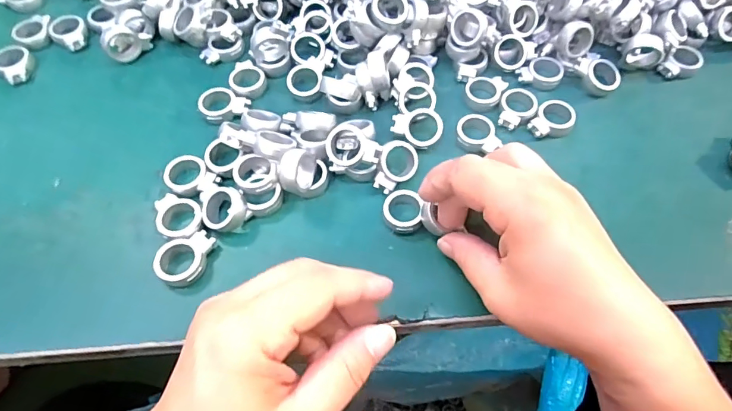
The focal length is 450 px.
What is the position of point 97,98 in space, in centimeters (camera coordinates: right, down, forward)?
(-19.1, -7.7, 33.8)

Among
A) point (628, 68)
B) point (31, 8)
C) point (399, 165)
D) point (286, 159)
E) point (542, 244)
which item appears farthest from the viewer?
point (31, 8)

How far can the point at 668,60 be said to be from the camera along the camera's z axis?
12.53 inches

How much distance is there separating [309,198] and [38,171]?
0.18 m

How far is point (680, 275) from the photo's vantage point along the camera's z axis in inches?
9.97

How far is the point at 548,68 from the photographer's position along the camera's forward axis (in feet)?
1.06

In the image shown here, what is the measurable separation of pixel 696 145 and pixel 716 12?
0.12 m

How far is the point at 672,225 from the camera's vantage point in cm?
26.7

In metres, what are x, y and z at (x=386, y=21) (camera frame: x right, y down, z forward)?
(0.015, -0.128, 0.312)

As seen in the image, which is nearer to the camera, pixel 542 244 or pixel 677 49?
pixel 542 244

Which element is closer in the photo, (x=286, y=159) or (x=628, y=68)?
(x=286, y=159)

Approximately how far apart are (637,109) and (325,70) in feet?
0.75

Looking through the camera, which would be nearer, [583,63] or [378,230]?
[378,230]

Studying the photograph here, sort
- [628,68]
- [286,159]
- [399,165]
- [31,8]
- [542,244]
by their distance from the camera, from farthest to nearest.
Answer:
[31,8]
[628,68]
[399,165]
[286,159]
[542,244]

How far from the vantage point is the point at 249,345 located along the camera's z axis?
0.566 feet

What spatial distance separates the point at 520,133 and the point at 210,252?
0.21 metres

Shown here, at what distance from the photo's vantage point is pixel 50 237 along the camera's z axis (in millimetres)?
282

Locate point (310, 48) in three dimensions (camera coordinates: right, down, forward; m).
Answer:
(-0.042, -0.123, 0.355)

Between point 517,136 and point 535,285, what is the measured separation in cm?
14.2

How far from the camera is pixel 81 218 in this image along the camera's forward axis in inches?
11.31

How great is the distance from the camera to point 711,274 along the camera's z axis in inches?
9.86

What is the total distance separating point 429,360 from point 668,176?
20.6 centimetres

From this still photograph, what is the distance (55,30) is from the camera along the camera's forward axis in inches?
14.41
